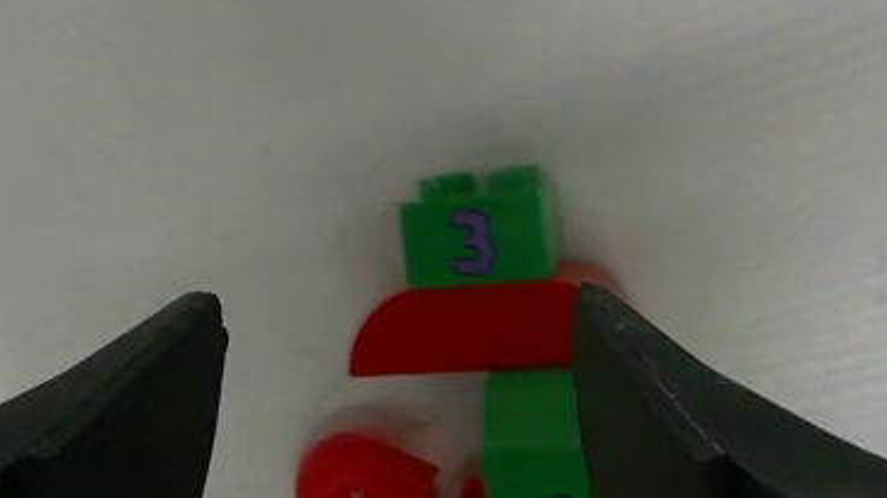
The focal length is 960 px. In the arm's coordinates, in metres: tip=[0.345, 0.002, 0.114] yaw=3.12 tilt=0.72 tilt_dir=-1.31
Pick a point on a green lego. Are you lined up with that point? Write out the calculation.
Green lego: pixel (470, 231)
Where the gripper would land if lowered straight down: (471, 224)
Error right in the image ≈ 0.000 m
Error up in the image ≈ -0.002 m
Image right, in the arm's axes = (cos(yaw), sin(yaw)) = (cos(3.12), sin(3.12)) = (-1.000, 0.022)
Image up, in the arm's axes = (-sin(yaw), cos(yaw)) = (-0.022, -1.000)
Move = error right × image right + error up × image up = 0.000 × (-1.000, 0.022) + (-0.002) × (-0.022, -1.000) = (0.000, 0.002) m
Goal = tip + move = (0.345, 0.002) + (0.000, 0.002) = (0.345, 0.004) m
Distance to move = √(0.000² + 0.002²) = 0.002 m
Lined up (within 0.02 m)? 0.002 < 0.02, so yes
